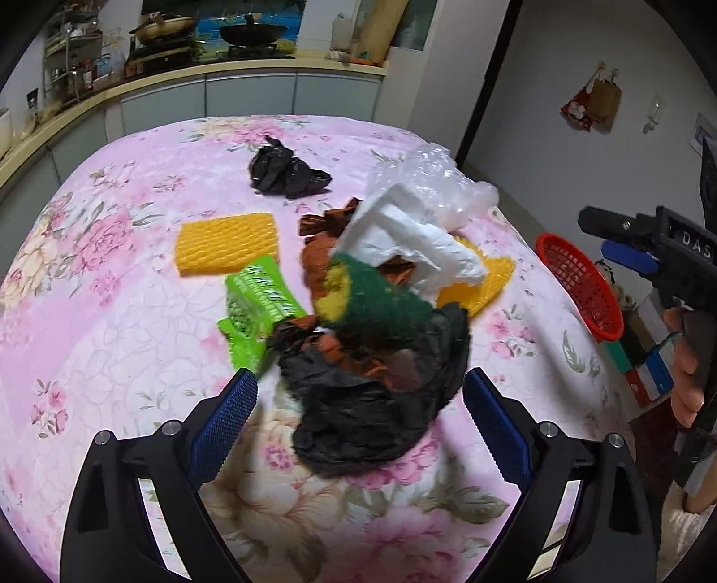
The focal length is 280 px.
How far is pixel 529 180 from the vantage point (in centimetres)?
174.1

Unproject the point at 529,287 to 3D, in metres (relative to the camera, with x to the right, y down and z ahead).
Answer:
(0.171, -0.010, 0.236)

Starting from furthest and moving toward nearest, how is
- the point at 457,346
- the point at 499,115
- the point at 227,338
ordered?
1. the point at 499,115
2. the point at 227,338
3. the point at 457,346

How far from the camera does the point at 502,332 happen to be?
19.3 centimetres

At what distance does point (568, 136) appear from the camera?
127.5cm

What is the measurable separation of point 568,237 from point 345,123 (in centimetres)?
196.0

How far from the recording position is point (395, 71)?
2.804 ft

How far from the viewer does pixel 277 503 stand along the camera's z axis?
0.328ft

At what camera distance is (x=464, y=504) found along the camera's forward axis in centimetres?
11.1

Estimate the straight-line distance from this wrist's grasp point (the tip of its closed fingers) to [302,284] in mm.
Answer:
82

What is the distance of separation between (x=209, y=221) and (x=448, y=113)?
3.676 ft

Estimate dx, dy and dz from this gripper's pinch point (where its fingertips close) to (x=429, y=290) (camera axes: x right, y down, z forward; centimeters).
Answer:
(4.3, -3.9, 2.8)

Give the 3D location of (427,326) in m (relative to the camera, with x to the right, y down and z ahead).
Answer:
(0.027, 0.011, 0.103)

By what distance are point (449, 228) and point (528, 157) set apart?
218.9cm

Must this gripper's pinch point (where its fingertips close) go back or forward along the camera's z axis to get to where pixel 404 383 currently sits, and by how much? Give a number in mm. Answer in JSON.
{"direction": "back", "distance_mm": 33}

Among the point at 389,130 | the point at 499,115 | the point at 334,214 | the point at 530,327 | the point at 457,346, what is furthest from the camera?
the point at 499,115

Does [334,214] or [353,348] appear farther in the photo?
[334,214]

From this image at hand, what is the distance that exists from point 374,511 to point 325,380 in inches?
3.07

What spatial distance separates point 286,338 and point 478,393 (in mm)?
82

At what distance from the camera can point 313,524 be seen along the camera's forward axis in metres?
0.097

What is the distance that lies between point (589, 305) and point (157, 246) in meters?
0.620

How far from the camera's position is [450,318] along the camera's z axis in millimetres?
103

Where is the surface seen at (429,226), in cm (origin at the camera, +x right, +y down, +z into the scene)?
(4.1, -4.0, 14.8)

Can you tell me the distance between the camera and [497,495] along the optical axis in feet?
0.376

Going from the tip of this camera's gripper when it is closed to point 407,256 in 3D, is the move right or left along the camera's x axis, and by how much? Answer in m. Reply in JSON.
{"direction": "right", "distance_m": 0.026}

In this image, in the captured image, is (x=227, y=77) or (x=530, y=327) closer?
(x=530, y=327)
